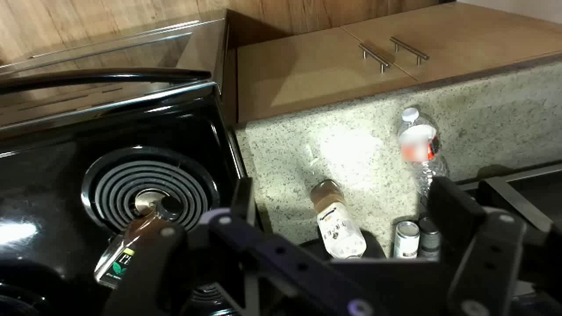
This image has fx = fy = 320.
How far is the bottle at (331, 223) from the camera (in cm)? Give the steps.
Actual size ≈ 6.2 cm
Edge pixels: (319, 229), (349, 215)
Apparent size = √((349 - 319)² + (229 - 215)²) = 33 px
Depth = focal length · actual size / apparent size = 320 · 6.2 / 33 = 60.1 cm
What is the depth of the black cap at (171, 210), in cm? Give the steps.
Actual size ≈ 4.5 cm
Edge pixels: (159, 201), (179, 216)
Apparent size = √((179 - 159)² + (216 - 201)²) = 25 px
Depth = focal length · actual size / apparent size = 320 · 4.5 / 25 = 57.6 cm
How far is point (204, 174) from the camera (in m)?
0.559
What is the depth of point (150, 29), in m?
1.251
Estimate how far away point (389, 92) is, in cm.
59.9
